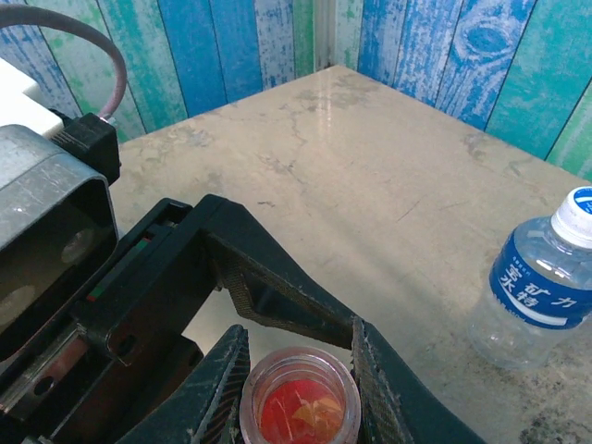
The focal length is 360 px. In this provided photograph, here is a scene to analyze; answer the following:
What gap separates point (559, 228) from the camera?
209 mm

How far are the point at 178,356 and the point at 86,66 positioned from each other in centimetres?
53.4

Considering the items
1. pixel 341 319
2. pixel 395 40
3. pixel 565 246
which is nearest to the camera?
pixel 341 319

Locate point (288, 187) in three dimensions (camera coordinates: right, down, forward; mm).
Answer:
(-10, -42, 464)

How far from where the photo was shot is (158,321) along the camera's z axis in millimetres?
134

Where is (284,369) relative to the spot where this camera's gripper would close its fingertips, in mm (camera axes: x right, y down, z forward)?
(-4, 3, -9)

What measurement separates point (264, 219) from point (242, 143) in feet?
0.543

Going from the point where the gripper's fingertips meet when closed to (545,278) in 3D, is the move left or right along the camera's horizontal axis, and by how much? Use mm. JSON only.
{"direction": "right", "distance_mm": 148}

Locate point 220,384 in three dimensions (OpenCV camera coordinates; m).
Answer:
(-0.013, 0.029, 0.064)

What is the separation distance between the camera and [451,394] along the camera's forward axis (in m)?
0.281

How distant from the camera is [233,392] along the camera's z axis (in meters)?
0.074

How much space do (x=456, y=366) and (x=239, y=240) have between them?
24.6cm

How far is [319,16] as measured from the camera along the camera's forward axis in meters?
0.698

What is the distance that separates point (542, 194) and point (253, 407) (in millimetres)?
470

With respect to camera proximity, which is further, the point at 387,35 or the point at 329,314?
the point at 387,35

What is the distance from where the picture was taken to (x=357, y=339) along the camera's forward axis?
8.3 cm

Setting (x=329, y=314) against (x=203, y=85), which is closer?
(x=329, y=314)

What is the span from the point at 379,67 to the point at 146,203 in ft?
1.575

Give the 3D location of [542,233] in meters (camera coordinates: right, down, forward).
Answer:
(0.154, 0.009, 0.224)

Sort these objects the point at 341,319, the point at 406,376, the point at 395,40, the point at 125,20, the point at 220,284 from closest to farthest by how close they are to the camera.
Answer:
the point at 406,376 → the point at 341,319 → the point at 220,284 → the point at 125,20 → the point at 395,40

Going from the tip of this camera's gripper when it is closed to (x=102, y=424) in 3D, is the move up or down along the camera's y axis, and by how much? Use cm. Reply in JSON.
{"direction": "down", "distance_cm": 3.7}

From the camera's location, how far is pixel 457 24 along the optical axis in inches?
20.32

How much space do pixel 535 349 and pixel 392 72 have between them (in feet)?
1.724

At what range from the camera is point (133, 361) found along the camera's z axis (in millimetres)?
128

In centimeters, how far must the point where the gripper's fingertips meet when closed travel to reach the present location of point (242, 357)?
2.0

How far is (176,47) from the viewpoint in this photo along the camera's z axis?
58.5 centimetres

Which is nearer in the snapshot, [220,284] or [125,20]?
[220,284]
